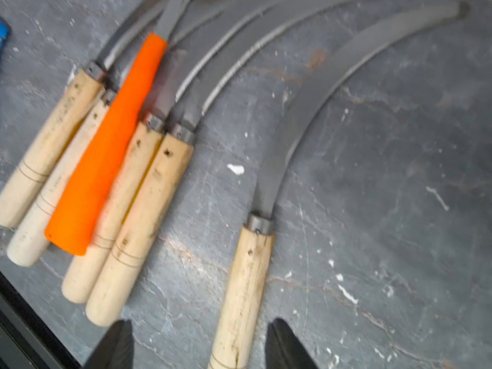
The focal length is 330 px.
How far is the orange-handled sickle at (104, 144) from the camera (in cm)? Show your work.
True size ≈ 14.2 cm
Edges: (62, 248), (150, 33)
Apparent size = √((150 - 62)² + (248 - 33)²) = 232 px
Distance = focal length · true size / apparent size = 330 · 14.2 / 232 = 20.2 cm
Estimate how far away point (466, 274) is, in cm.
18.1
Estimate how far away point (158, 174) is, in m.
0.210
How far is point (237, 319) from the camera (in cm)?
19.4
